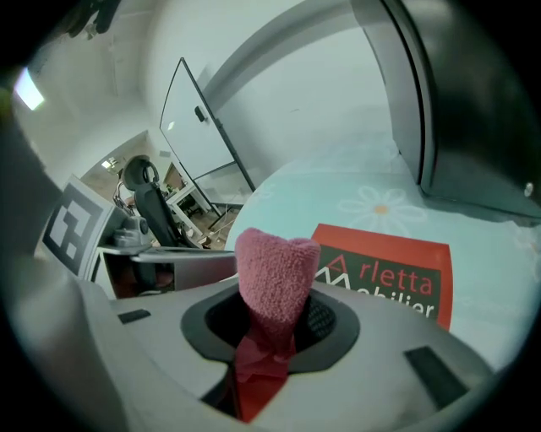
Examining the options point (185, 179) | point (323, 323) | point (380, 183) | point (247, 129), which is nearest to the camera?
point (323, 323)

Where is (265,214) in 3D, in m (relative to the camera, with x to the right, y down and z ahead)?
(-0.015, 0.002, 0.324)

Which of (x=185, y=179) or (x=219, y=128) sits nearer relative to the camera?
(x=219, y=128)

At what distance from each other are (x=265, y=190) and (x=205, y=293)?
40.8 centimetres

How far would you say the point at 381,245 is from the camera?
4.33 inches

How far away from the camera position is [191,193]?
255.2 centimetres

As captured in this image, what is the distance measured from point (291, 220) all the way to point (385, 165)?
11.76 inches

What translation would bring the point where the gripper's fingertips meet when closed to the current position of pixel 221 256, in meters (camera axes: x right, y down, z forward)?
(-0.042, -0.011, 0.012)

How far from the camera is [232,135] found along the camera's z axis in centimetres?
108.1

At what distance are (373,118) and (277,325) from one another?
2.808 ft

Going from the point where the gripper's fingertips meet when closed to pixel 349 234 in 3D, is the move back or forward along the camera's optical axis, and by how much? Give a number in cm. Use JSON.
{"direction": "forward", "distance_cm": 3.3}

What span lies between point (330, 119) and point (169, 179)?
12.731 feet

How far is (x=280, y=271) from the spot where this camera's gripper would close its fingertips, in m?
0.053

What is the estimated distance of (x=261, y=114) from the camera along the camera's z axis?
2.604 feet

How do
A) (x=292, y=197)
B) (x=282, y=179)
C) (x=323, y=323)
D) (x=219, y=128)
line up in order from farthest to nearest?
(x=219, y=128) > (x=282, y=179) > (x=292, y=197) > (x=323, y=323)

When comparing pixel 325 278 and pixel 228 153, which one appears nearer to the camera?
pixel 325 278

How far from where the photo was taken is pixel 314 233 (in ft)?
0.550

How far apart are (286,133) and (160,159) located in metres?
2.896

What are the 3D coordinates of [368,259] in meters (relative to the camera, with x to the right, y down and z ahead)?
(0.099, 0.047, 0.108)

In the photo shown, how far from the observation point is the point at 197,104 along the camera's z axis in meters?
0.639

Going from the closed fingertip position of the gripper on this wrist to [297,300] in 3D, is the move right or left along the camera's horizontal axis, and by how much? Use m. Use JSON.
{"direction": "right", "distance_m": 0.021}

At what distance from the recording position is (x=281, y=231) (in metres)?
0.249

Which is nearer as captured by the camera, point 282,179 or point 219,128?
point 282,179

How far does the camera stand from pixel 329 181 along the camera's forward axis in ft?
1.033

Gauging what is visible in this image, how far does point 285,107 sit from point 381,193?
2.676 ft

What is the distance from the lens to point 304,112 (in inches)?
25.31

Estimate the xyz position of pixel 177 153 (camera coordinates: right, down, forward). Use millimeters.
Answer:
(-1239, -802, 1359)
